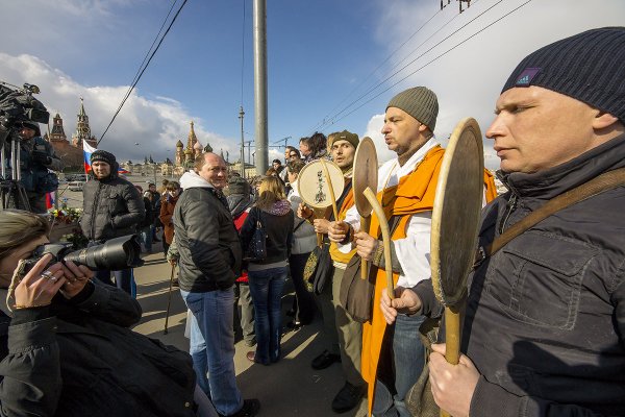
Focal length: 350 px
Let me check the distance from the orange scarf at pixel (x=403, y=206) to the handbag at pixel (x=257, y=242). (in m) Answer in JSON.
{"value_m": 1.24}

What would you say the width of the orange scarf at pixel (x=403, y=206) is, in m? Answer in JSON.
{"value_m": 0.53}

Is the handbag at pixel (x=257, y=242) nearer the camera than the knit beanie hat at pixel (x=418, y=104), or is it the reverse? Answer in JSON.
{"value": "knit beanie hat"}

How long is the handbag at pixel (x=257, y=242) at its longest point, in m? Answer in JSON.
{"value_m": 0.35}

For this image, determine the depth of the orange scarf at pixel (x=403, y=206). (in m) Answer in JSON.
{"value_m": 1.49}

